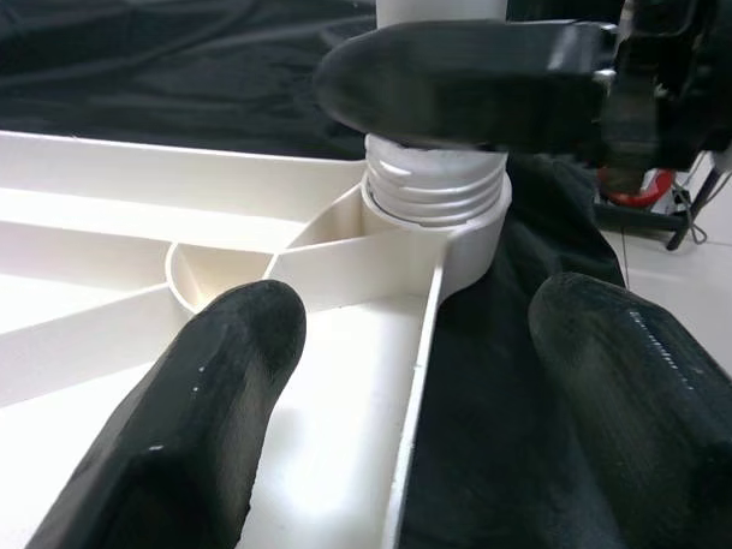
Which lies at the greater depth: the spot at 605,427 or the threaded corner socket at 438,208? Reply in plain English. The threaded corner socket at 438,208 is farther.
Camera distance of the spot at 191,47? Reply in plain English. Roughly 0.281 m from the viewpoint.
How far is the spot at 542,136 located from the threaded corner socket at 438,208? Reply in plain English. It comes to 0.043 m.
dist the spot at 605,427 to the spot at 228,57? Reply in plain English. Straight line: 0.274 m.
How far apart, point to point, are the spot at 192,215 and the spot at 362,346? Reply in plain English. Around 0.096 m, point to point.
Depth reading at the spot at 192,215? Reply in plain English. Close to 0.200 m.
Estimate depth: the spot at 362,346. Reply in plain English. I'd say 0.152 m.
